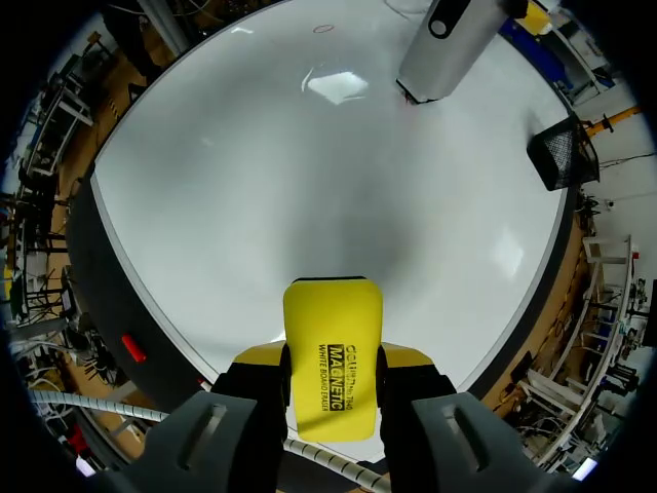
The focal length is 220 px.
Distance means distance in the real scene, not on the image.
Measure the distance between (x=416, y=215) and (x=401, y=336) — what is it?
0.343 feet

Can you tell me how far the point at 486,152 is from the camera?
178 mm

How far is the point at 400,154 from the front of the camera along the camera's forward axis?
0.566ft

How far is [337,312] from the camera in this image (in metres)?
0.09

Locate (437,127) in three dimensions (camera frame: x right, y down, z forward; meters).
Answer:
(0.105, -0.125, 0.175)

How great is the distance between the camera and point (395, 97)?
6.85 inches

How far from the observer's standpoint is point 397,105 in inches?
6.85

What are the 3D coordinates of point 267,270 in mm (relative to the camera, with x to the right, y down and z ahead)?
(-53, 15, 166)

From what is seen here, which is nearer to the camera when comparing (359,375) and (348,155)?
(359,375)

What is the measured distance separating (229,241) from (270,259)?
3.9 cm

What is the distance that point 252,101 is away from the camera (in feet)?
0.55

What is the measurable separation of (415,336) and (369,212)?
115mm

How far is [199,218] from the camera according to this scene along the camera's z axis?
0.16 m

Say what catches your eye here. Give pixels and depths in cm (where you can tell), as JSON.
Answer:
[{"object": "probe", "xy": [452, 46]}, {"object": "eraser", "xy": [331, 354], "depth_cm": 9.1}]

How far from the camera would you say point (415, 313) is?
0.17 m

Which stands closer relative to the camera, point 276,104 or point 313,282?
point 313,282

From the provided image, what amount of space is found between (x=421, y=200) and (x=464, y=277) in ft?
0.27

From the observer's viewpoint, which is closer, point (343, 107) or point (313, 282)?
point (313, 282)
